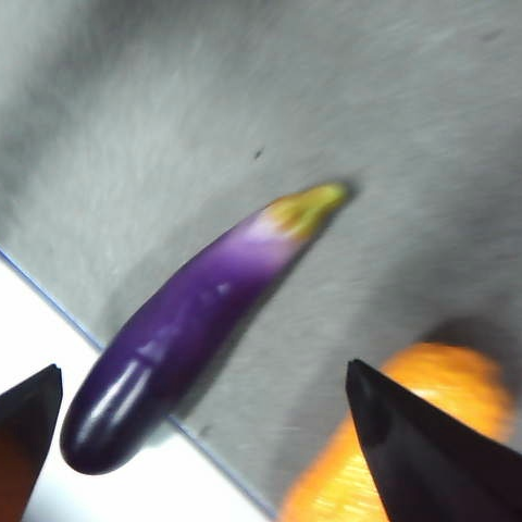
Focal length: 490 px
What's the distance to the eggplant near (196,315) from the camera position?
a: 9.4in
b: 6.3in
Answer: a
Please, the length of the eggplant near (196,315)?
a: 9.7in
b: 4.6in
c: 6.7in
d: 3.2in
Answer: c
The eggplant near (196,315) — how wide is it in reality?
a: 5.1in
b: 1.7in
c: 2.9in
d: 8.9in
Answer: b
